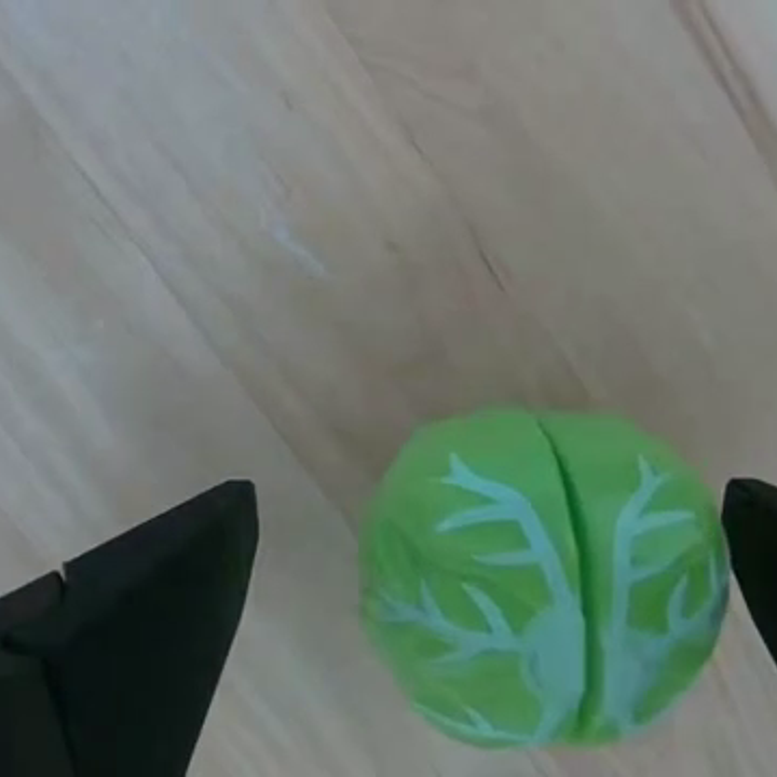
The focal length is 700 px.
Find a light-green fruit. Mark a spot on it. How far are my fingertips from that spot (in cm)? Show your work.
Where the fingertips would meet: pixel (497, 518), depth: about 11.0 cm
Light-green fruit: pixel (544, 564), depth: about 8.6 cm
Ahead = object depth - fingertip depth = 8.6 - 11.0 = -2.4 cm
Right of the fingertips: about 0.4 cm
Down from the fingertips: about 0.2 cm
Straight-line distance = sqrt(ahead^2 + right^2 + down^2) = sqrt((-2.4)^2 + 0.4^2 + 0.2^2) = 2.4 cm
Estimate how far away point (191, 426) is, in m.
0.119
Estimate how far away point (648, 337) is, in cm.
12.1
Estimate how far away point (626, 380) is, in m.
0.122
